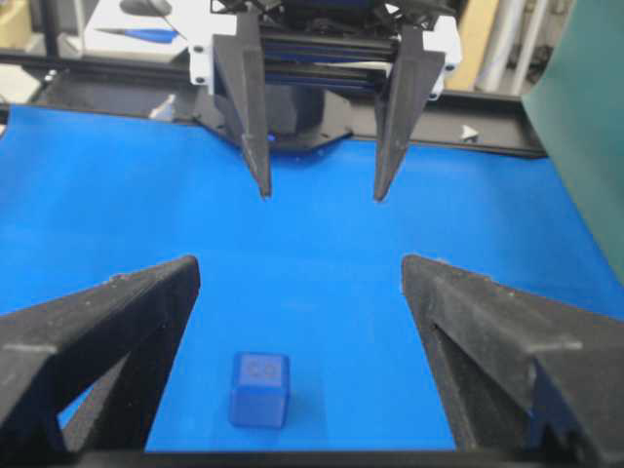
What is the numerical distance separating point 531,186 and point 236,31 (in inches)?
22.13

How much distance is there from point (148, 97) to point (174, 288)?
2.420 ft

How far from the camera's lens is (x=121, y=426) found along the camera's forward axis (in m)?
0.119

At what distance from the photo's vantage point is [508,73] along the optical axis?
2491 mm

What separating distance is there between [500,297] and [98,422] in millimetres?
79

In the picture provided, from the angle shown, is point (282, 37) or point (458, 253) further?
point (458, 253)

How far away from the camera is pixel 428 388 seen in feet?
1.645

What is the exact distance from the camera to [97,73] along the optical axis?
856mm

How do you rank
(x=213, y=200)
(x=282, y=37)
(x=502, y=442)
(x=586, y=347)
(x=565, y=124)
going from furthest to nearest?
(x=565, y=124)
(x=213, y=200)
(x=282, y=37)
(x=502, y=442)
(x=586, y=347)

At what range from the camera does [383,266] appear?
0.614 m

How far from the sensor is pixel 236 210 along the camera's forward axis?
65.6cm

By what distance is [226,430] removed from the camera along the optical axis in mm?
448

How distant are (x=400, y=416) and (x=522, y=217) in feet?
1.074

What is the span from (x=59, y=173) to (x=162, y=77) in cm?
25.1

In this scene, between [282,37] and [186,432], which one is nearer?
[282,37]

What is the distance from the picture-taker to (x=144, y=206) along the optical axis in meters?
0.641

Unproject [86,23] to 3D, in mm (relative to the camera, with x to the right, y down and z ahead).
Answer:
(-369, -363, 1052)

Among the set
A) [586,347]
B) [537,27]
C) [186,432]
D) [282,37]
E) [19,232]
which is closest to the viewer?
[586,347]

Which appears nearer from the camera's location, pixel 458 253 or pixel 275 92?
pixel 458 253

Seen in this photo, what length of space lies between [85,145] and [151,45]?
1.349ft

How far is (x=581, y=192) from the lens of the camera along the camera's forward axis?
2.424ft

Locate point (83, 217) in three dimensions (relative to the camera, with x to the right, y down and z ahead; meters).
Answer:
(-0.218, -0.023, 0.615)

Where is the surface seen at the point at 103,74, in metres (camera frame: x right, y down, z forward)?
(-0.276, -0.226, 0.857)
